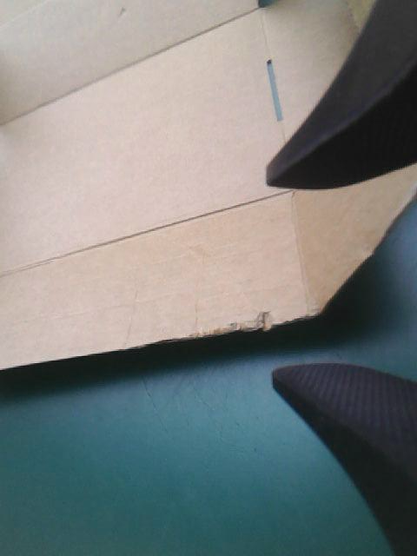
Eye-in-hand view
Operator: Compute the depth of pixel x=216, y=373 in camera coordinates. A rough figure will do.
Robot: I'd say 25 centimetres.
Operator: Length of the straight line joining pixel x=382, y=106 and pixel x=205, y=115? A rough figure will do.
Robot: 28 centimetres or so.
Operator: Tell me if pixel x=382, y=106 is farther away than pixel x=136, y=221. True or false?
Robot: false
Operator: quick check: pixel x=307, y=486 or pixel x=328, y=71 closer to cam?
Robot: Pixel x=307, y=486, it seems.
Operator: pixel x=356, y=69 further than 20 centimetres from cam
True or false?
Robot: false
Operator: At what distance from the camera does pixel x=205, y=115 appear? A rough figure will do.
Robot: The depth is 33 centimetres.
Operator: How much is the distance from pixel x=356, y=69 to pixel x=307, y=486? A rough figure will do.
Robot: That's roughly 19 centimetres.
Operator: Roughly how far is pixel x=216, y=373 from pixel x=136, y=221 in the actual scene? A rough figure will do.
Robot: Around 13 centimetres.
